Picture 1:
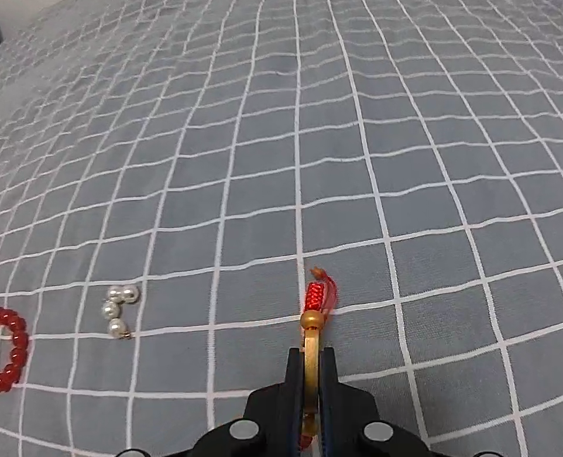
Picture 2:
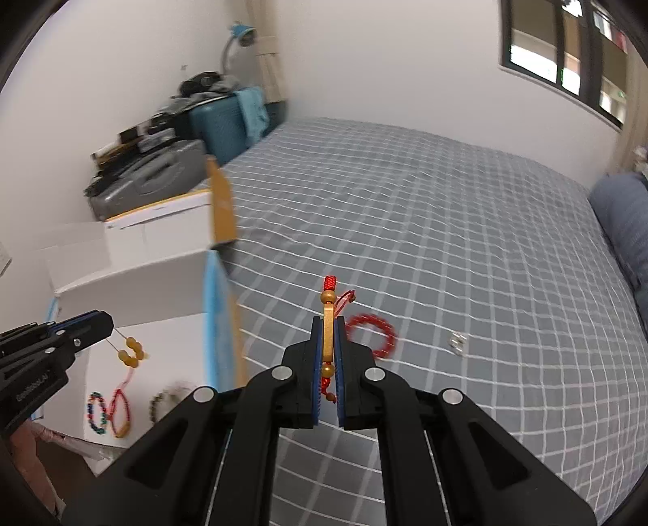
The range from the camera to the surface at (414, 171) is 731 mm.
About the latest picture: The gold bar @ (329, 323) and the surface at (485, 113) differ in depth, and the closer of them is the gold bar @ (329, 323).
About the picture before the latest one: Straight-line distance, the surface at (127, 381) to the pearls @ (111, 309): 48 mm.
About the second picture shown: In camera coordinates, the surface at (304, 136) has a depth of 925 mm.
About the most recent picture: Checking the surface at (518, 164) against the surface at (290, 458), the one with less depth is the surface at (290, 458).
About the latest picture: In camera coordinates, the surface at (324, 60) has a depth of 833 mm.
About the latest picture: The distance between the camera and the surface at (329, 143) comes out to 870 mm.
